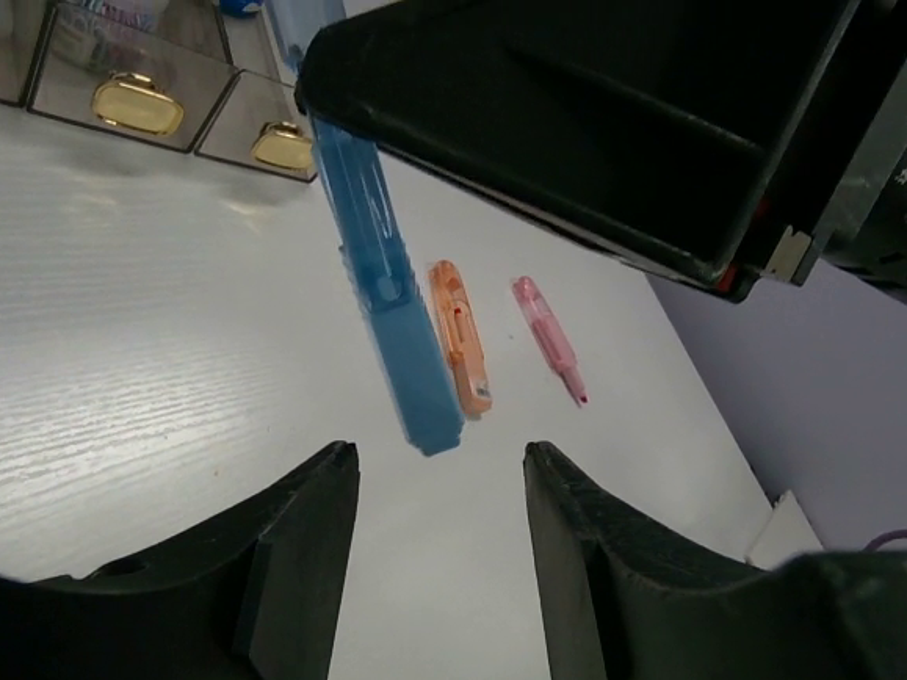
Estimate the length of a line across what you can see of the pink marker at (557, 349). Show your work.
Actual span ≈ 11.7 cm
Endpoints: (521, 277), (584, 403)
Apparent span = sqrt((584 - 521)^2 + (403 - 277)^2) = 141 px
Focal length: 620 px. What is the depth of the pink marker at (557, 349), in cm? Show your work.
Depth = focal length * actual span / apparent span = 620 * 11.7 / 141 = 51.4 cm
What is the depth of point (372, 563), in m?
0.313
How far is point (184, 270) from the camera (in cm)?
31.1
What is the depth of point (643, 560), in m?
0.075
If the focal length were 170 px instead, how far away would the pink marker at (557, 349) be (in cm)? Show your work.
Depth = focal length * actual span / apparent span = 170 * 11.7 / 141 = 14.1 cm
